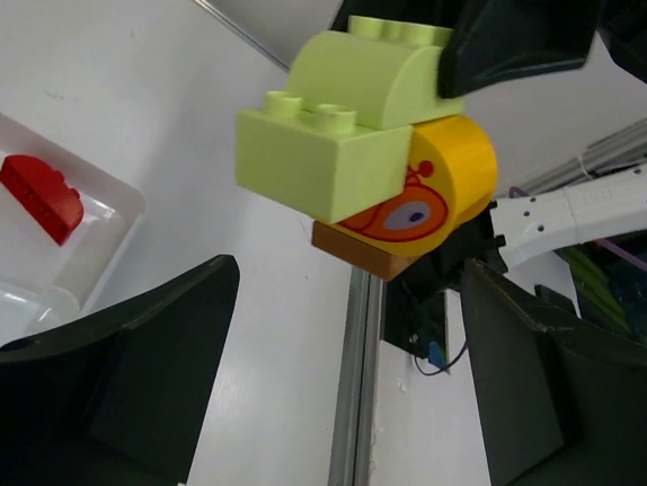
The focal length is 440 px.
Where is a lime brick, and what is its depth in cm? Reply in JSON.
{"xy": [329, 167], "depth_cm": 9.2}
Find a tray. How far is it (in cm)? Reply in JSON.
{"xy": [41, 263], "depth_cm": 30.6}
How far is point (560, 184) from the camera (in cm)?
78.4
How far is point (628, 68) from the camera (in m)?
0.263
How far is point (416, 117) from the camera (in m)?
0.111
